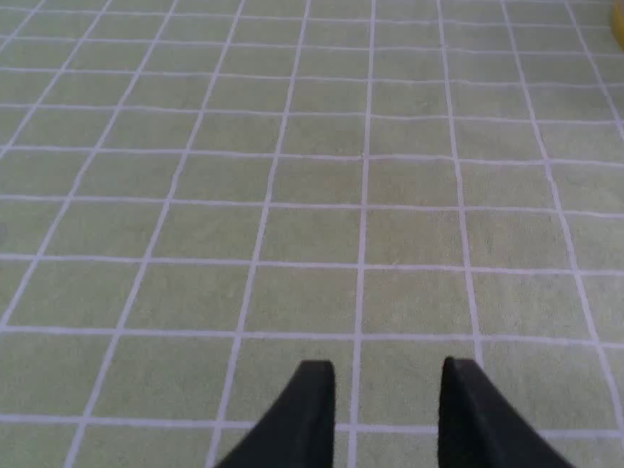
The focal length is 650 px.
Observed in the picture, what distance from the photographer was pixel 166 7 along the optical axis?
494mm

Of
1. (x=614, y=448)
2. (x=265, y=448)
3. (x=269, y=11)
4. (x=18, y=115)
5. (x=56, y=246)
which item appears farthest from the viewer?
(x=269, y=11)

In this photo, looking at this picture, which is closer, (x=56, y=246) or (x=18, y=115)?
(x=56, y=246)

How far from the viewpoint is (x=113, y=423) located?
244 millimetres

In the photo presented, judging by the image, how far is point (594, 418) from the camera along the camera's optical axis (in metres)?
0.234

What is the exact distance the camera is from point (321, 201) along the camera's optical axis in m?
0.328

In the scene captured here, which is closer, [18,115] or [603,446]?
[603,446]

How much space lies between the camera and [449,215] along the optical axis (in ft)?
1.039

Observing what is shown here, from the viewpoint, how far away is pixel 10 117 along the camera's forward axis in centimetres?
39.0

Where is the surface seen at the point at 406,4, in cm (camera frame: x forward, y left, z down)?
(49.0, -7.2, -17.5)

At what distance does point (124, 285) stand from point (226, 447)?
3.71 inches

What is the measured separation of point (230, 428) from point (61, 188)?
17.0cm

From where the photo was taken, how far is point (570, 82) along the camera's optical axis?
0.403m

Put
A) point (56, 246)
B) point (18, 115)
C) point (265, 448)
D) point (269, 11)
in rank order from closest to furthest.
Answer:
point (265, 448)
point (56, 246)
point (18, 115)
point (269, 11)

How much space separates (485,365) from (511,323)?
0.081 feet

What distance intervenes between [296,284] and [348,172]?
0.271 ft

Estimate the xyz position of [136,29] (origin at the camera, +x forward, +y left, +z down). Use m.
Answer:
(0.468, 0.123, -0.144)

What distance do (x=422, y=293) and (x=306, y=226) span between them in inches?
2.69

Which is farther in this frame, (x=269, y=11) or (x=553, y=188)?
(x=269, y=11)

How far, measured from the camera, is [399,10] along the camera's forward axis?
1.587 feet

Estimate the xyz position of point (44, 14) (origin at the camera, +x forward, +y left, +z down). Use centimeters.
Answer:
(48.8, 19.3, -15.9)

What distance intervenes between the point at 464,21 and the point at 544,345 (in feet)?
0.954

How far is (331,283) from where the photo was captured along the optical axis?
287 mm
